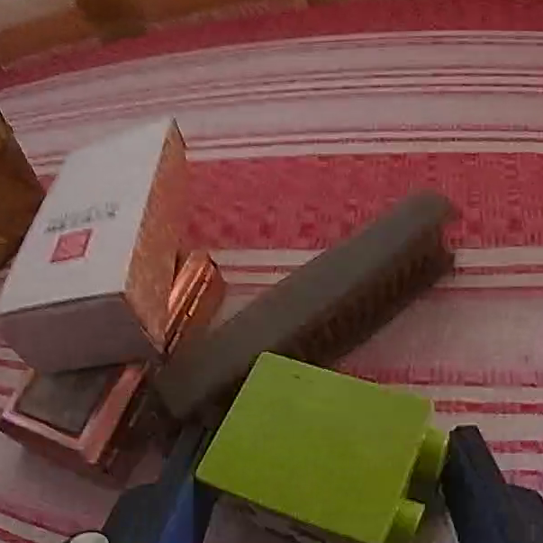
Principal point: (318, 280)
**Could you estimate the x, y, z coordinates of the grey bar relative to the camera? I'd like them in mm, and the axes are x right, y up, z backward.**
(-1, 2, -133)

